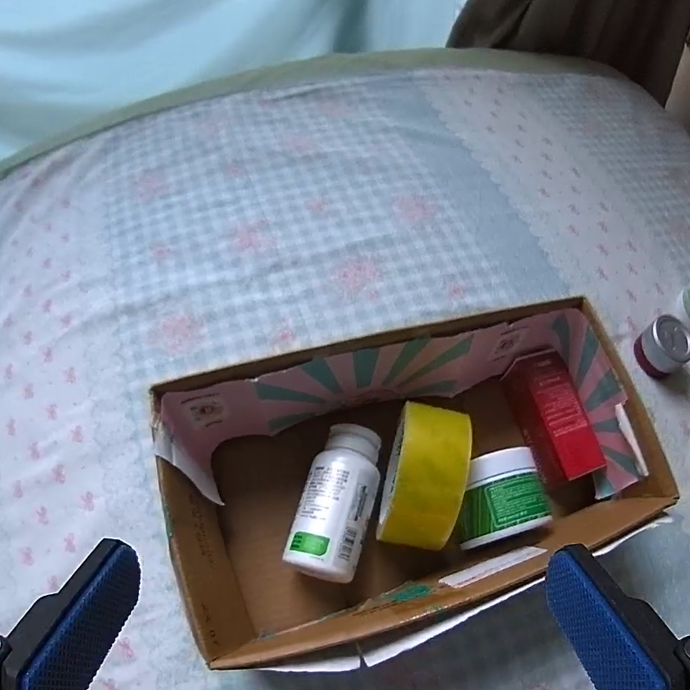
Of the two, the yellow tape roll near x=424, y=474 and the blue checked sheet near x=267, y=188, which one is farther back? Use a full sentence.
Comparing the blue checked sheet near x=267, y=188 and the yellow tape roll near x=424, y=474, the more distant object is the blue checked sheet.
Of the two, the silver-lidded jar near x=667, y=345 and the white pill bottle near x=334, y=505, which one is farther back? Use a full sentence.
Comparing the white pill bottle near x=334, y=505 and the silver-lidded jar near x=667, y=345, the more distant object is the silver-lidded jar.
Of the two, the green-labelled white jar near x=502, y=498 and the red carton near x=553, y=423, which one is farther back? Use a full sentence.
Comparing the red carton near x=553, y=423 and the green-labelled white jar near x=502, y=498, the more distant object is the red carton.
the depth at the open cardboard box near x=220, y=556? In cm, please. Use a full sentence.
The open cardboard box near x=220, y=556 sits 30.8 centimeters from the camera.
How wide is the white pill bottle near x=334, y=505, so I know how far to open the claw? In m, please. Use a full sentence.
The breadth of the white pill bottle near x=334, y=505 is about 0.048 meters.
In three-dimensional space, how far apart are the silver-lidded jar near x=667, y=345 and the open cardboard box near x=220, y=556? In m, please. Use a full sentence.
Measured in 3D, the distance from the silver-lidded jar near x=667, y=345 to the open cardboard box near x=220, y=556 is 0.428 meters.
